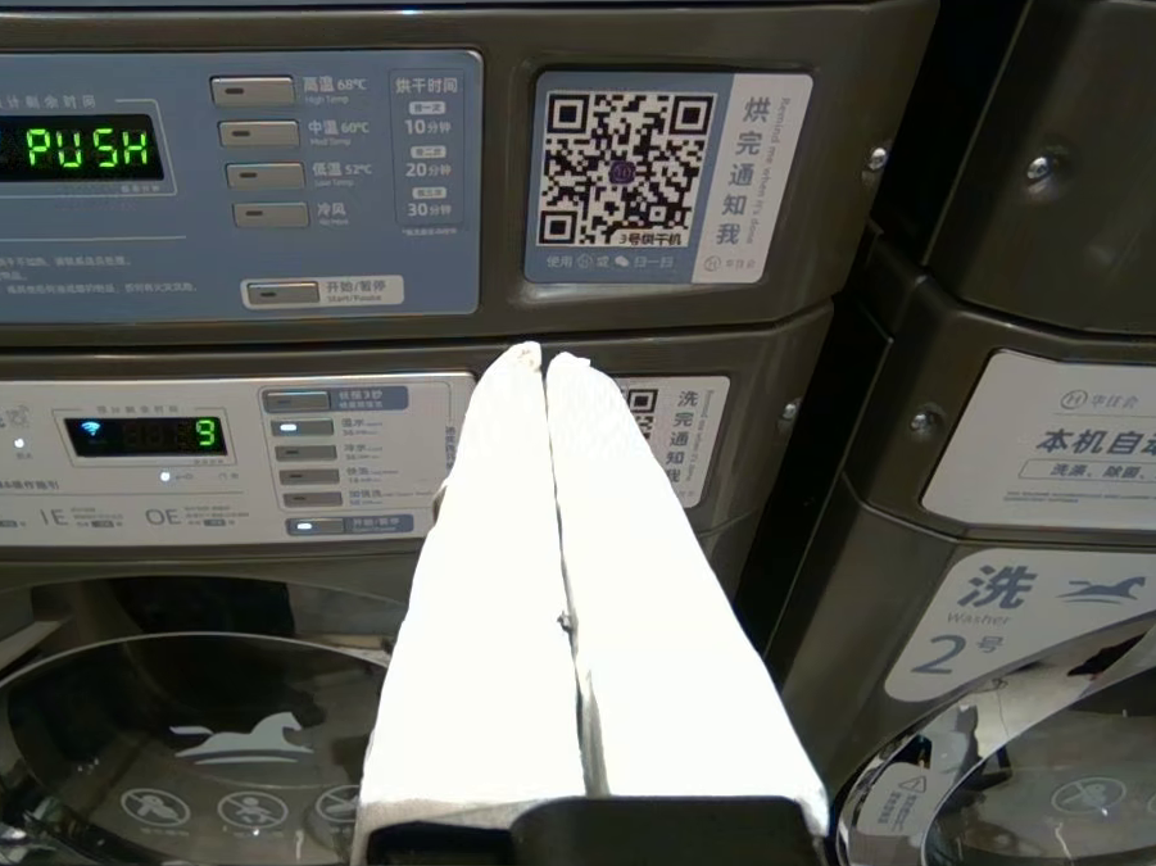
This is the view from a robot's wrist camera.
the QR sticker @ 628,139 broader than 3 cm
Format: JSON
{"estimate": true}

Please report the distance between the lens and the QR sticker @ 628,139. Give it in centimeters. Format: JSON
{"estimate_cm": 31}

